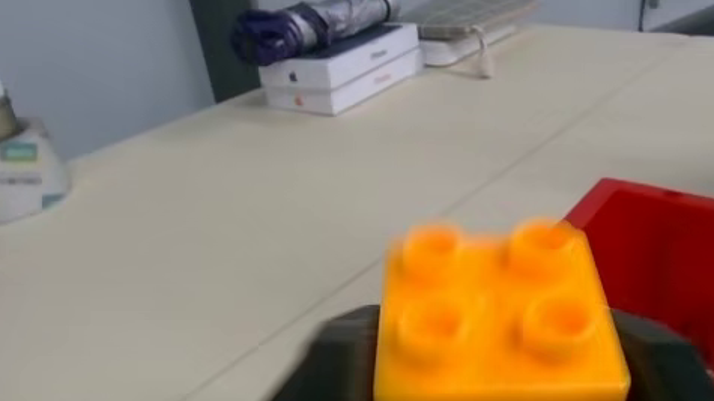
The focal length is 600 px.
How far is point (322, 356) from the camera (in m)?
0.08
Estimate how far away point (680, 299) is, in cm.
26.8
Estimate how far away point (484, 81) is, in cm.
67.3
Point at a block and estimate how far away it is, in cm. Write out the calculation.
Position in the image: (502, 382)
Edges: (375, 376), (627, 376)
Apparent size = 627 - 375 = 252 px
Physical size ≈ 3.2 cm
Distance from the camera = focal length * physical size / apparent size = 600 * 3.2 / 252 = 7.6 cm
